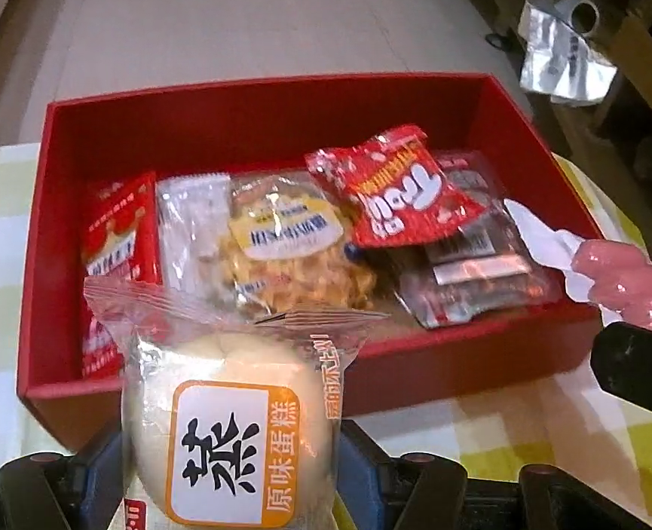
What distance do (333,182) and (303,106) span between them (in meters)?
0.056

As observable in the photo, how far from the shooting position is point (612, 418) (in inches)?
11.31

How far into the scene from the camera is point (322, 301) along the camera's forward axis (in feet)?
0.891

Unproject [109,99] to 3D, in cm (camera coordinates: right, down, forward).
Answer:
(-12.0, -9.7, 29.6)

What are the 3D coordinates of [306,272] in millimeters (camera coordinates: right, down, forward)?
(-10, 4, 275)

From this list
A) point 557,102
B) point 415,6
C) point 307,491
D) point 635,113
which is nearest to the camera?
point 307,491

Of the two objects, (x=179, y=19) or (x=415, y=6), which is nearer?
(x=179, y=19)

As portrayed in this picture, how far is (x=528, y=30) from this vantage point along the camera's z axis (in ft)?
2.502

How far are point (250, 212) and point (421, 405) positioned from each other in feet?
0.436

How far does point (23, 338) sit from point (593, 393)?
0.296 m

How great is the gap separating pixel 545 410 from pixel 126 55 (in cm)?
86.8

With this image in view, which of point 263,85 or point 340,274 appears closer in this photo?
point 340,274

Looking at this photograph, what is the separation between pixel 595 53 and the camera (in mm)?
700

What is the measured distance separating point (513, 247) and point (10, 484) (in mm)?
283

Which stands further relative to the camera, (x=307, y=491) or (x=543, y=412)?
(x=543, y=412)

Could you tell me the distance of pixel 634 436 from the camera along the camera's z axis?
0.282 metres

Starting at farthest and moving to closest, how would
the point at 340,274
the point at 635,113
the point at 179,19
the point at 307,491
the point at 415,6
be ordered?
the point at 415,6, the point at 179,19, the point at 635,113, the point at 340,274, the point at 307,491

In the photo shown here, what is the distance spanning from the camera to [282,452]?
0.124m

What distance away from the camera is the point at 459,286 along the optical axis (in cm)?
29.2

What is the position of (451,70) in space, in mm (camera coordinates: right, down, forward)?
(232, -348, 957)

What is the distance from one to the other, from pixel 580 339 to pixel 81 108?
0.300m

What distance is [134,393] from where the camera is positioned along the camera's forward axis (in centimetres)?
12.7

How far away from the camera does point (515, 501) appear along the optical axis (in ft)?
0.294
